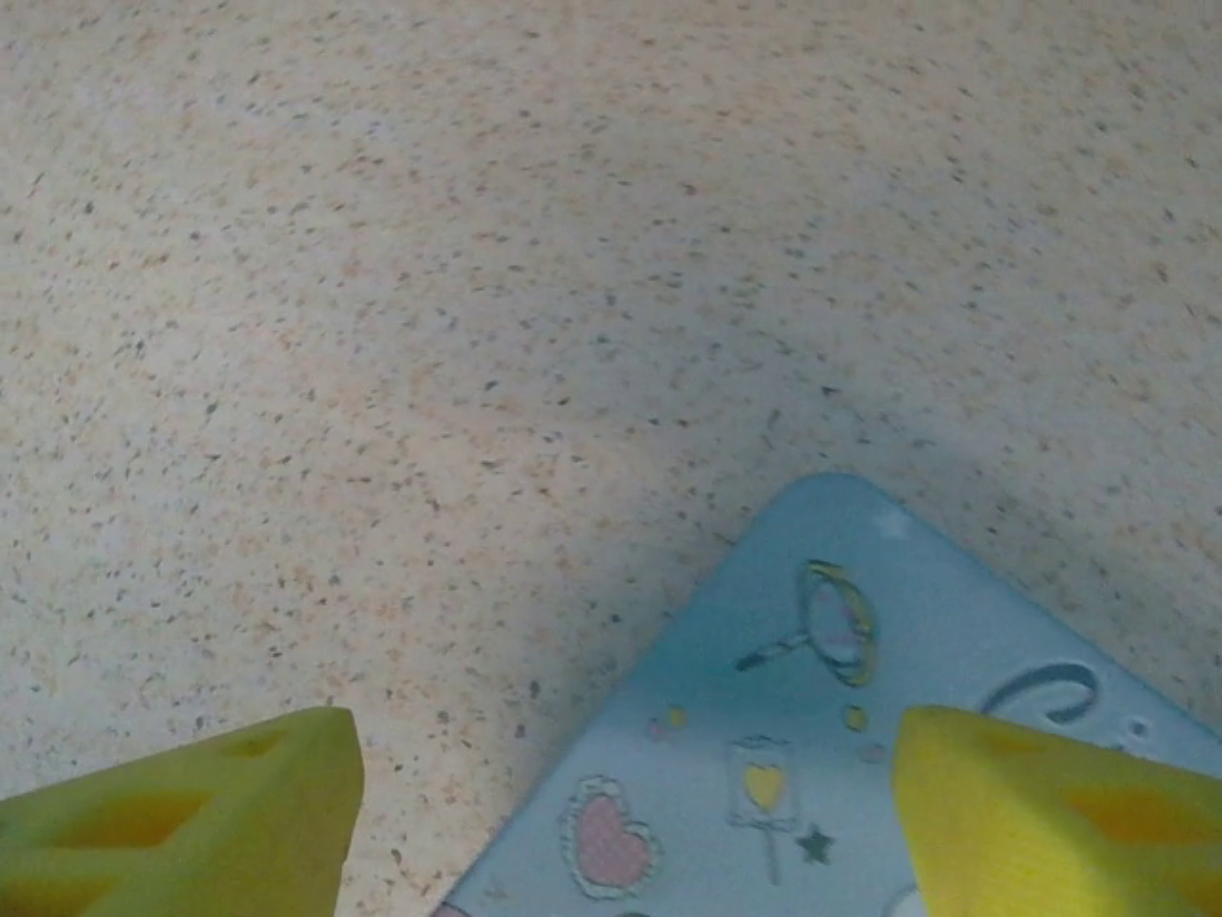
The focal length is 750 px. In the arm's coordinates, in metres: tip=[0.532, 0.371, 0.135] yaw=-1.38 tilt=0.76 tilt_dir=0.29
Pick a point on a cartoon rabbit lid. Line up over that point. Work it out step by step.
Cartoon rabbit lid: pixel (722, 788)
Spot straight below the gripper: (645, 730)
Error right in the picture: about 0.013 m
Error up in the picture: about -0.010 m
Picture right, in the arm's axes = (cos(yaw), sin(yaw)) = (cos(-1.38), sin(-1.38)) = (0.190, -0.982)
Picture up, in the arm's axes = (-sin(yaw), cos(yaw)) = (0.982, 0.190)
Move = error right * picture right + error up * picture up = 0.013 * (0.190, -0.982) + (-0.010) * (0.982, 0.190) = (-0.007, -0.015) m
New position = tip + move = (0.532, 0.371) + (-0.007, -0.015) = (0.525, 0.356) m
Distance to move = sqrt((-0.007)^2 + (-0.015)^2) = 0.017 m
Already lined up (within 0.02 m)? 0.017 < 0.02, so yes
